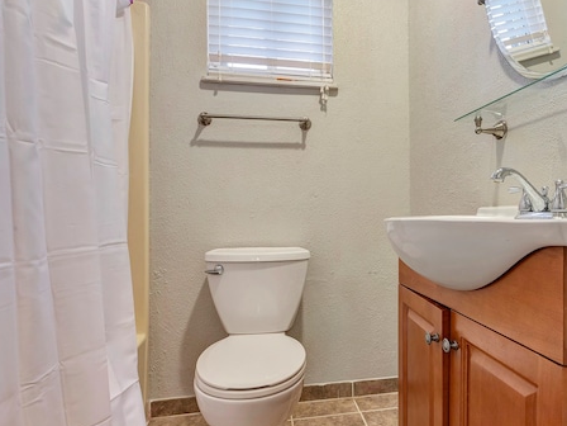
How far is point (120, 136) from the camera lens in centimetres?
123

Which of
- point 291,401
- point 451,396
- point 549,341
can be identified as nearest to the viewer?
point 549,341

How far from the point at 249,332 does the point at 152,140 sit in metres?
0.94

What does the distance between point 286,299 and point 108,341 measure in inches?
26.8

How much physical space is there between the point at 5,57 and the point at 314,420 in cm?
158

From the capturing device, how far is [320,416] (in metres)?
1.57

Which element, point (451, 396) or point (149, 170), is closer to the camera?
point (451, 396)

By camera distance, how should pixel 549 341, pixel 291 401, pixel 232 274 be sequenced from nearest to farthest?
pixel 549 341 → pixel 291 401 → pixel 232 274

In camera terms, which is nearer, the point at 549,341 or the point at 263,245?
the point at 549,341

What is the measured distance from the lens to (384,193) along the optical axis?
1.71 metres

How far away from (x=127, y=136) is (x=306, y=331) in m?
1.13

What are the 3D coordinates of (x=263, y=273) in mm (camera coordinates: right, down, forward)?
(-69, 244, 1480)

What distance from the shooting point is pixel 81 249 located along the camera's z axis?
87 cm

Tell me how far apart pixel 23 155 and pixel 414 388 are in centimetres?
102

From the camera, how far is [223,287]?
1.50 m

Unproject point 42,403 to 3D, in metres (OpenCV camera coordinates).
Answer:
(-0.46, 0.37, 0.78)

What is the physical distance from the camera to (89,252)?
881 millimetres

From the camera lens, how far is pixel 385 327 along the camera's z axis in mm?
1719

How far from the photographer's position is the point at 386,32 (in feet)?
5.54

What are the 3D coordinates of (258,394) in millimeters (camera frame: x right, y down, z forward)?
(-61, 513, 1043)

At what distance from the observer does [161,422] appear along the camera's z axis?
1.63 metres

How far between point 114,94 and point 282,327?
1074 mm

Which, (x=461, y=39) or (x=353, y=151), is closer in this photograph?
(x=461, y=39)
